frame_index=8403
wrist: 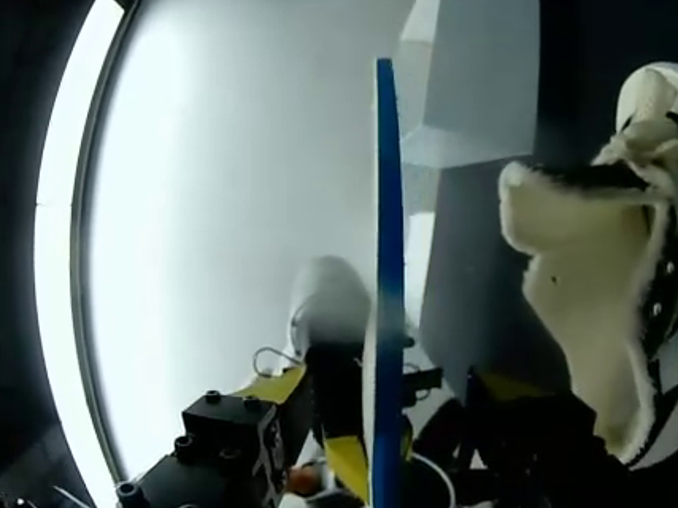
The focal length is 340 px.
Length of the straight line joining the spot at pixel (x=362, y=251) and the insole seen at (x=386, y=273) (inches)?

61.1 inches

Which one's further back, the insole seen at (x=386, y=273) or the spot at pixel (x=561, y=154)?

the spot at pixel (x=561, y=154)

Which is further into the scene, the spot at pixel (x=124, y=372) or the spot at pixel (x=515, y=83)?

the spot at pixel (x=124, y=372)

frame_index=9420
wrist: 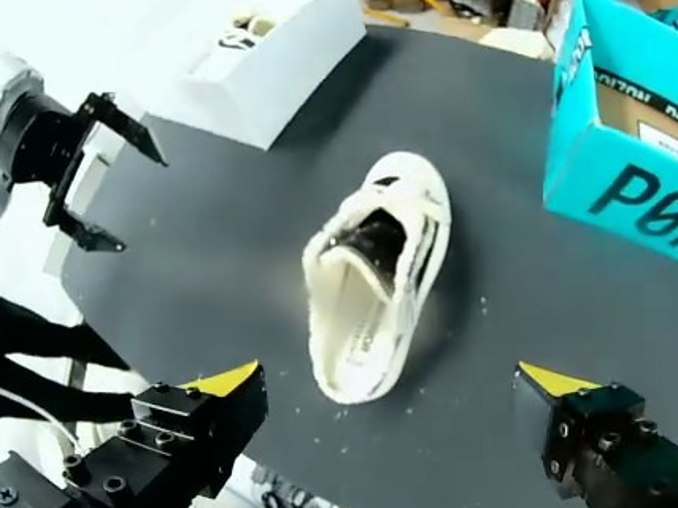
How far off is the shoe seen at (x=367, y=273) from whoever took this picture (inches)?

10.3 inches

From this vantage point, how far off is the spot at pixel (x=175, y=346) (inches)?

15.5 inches

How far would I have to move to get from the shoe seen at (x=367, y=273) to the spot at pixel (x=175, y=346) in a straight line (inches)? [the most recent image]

11.6 inches

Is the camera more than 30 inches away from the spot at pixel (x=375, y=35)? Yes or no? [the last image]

no

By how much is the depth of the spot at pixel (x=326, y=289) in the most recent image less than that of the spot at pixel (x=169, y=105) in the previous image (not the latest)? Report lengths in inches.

49.2 inches

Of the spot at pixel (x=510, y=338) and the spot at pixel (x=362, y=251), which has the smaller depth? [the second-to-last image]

the spot at pixel (x=510, y=338)

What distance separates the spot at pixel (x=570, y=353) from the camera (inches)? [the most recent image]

10.7 inches

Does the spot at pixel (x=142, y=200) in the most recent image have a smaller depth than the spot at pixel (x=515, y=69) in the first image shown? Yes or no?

no

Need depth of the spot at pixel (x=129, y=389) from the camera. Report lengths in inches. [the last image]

50.4 inches

